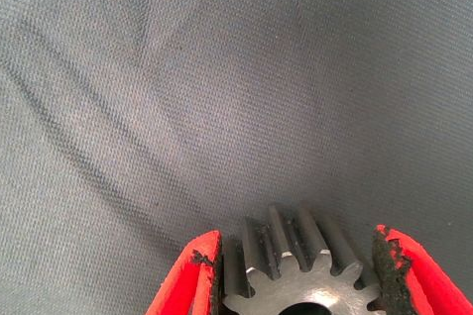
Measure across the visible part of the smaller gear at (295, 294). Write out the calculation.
Actual span ≈ 3.4 cm
Endpoints: (225, 294), (379, 294)
Span in pixels = 379 - 225 = 154 px
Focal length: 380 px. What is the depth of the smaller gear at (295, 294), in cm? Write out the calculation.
Distance from the camera = focal length × actual span / span in pixels = 380 × 3.4 / 154 = 8.4 cm
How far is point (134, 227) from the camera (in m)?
0.104
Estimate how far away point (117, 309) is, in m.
0.109
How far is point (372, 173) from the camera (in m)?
0.111
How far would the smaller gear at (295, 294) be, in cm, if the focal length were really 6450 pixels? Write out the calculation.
Distance from the camera = focal length × actual span / span in pixels = 6450 × 3.4 / 154 = 142.4 cm
